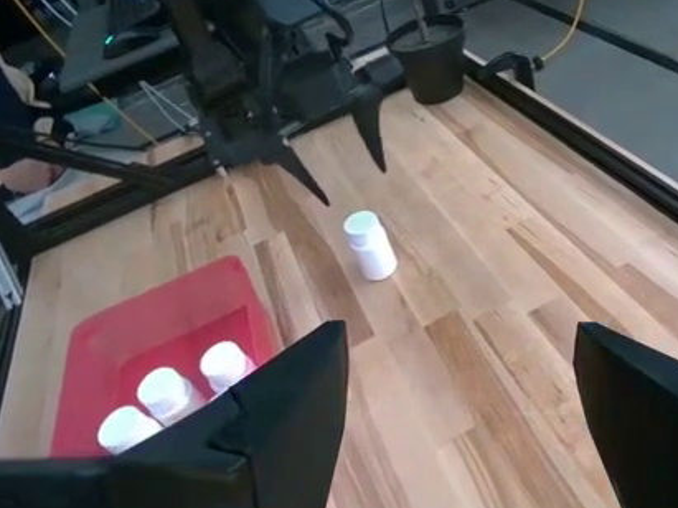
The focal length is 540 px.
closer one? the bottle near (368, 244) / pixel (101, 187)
The bottle near (368, 244).
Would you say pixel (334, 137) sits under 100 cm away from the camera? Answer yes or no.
Yes.
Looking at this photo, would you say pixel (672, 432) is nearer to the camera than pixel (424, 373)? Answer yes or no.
Yes.
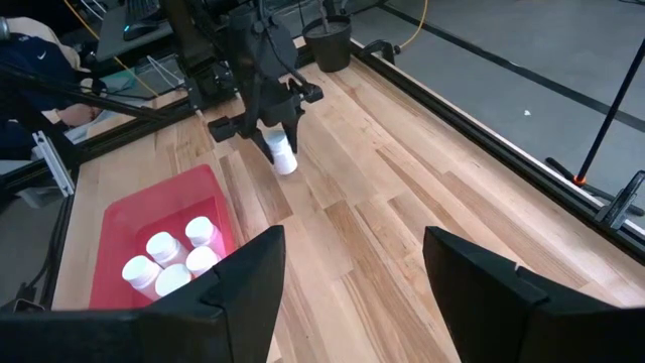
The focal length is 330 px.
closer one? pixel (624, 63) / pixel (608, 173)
Pixel (608, 173).
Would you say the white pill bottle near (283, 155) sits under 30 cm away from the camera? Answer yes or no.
No.
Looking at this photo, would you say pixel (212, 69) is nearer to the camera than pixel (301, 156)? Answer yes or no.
No.
